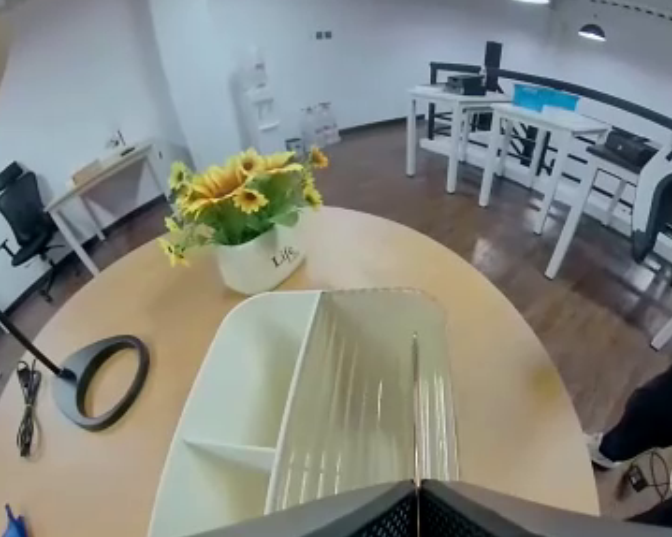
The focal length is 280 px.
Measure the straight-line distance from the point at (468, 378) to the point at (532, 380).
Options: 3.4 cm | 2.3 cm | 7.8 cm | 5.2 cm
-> 7.8 cm
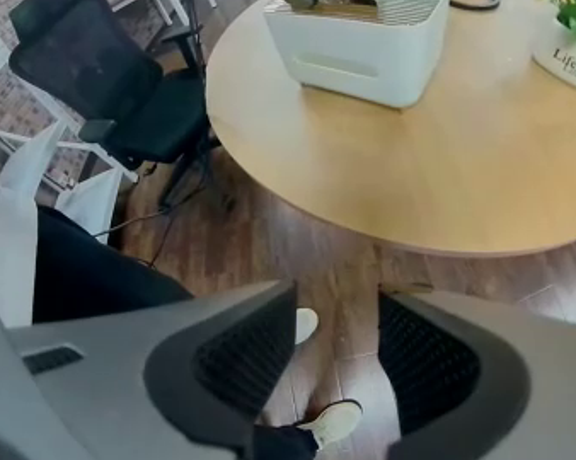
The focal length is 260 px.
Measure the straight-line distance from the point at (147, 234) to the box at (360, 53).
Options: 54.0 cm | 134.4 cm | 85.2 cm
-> 134.4 cm
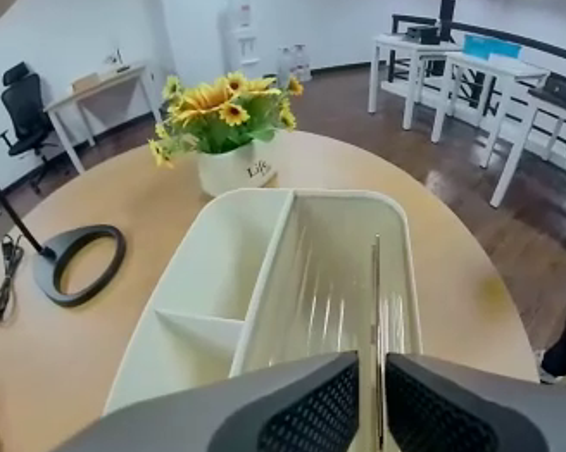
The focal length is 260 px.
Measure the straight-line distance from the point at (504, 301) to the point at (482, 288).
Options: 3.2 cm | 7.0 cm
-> 3.2 cm
